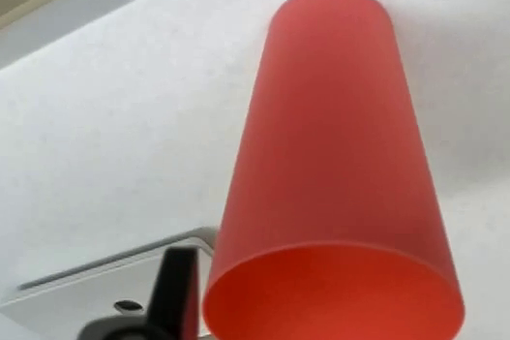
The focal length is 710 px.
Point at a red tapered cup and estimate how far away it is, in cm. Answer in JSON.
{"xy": [335, 294], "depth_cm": 27.5}
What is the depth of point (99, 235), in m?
0.469
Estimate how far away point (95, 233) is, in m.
0.467
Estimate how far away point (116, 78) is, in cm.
36.2
